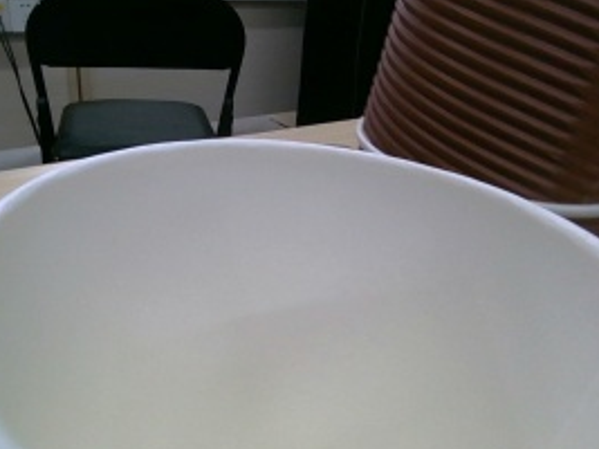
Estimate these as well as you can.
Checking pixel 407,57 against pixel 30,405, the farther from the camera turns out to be pixel 407,57.
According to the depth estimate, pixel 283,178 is 0.095 meters from the camera.
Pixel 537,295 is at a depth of 0.084 meters.
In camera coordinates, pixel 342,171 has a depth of 0.096 meters.
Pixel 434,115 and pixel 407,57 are 0.020 meters apart.
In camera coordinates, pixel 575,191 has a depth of 0.132 meters.
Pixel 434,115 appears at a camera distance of 0.139 meters.
